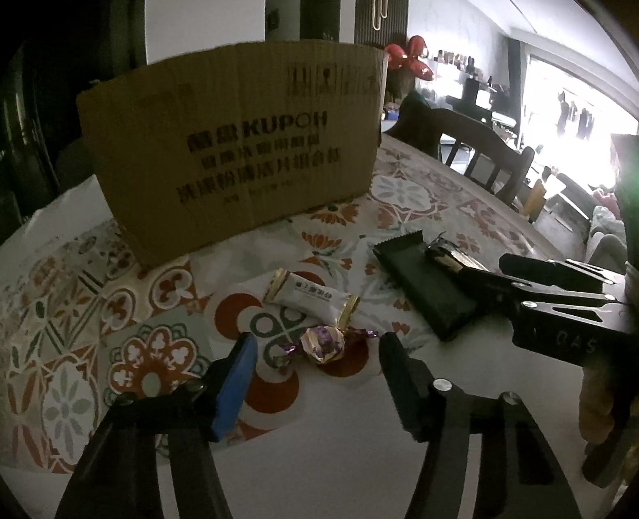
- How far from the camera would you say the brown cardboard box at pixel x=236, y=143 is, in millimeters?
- 149 millimeters
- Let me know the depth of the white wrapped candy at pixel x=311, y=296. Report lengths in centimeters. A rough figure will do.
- 15 centimeters
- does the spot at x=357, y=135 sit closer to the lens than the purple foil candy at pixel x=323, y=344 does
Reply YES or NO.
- NO
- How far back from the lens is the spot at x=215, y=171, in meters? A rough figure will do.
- 0.15 meters
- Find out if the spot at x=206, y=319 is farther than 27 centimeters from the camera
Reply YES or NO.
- NO
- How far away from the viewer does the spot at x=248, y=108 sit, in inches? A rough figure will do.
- 5 inches
